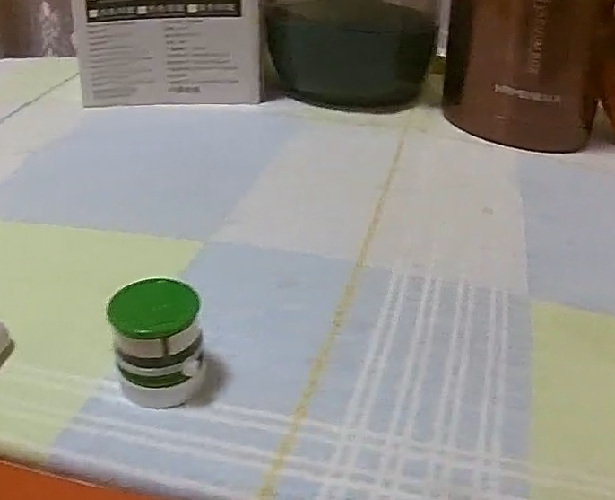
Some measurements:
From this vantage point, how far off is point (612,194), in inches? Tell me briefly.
Somewhere near 15.0in.
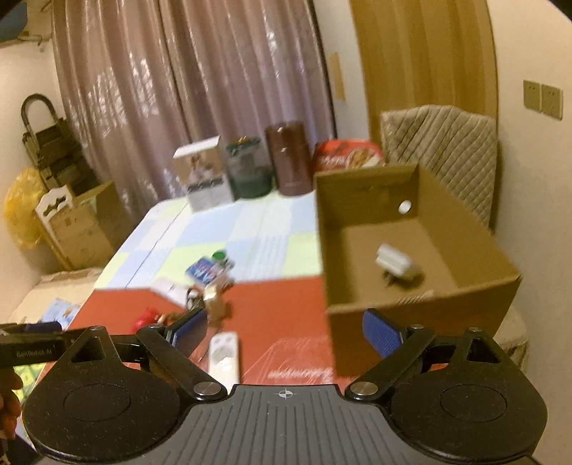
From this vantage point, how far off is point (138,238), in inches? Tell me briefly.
Somewhere near 28.0in.
